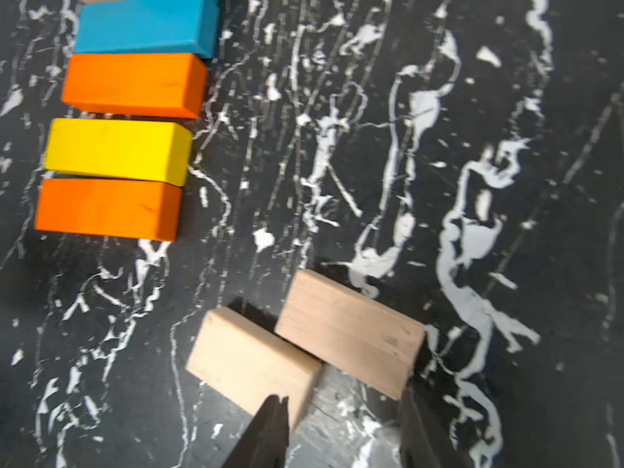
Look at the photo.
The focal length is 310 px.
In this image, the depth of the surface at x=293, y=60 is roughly 7 inches.
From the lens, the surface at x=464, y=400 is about 5 inches away.
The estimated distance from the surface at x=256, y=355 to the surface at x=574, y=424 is 5 inches.
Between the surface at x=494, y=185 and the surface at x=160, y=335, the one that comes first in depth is the surface at x=494, y=185.
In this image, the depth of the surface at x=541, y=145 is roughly 5 inches.
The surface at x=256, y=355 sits 6 inches from the camera.
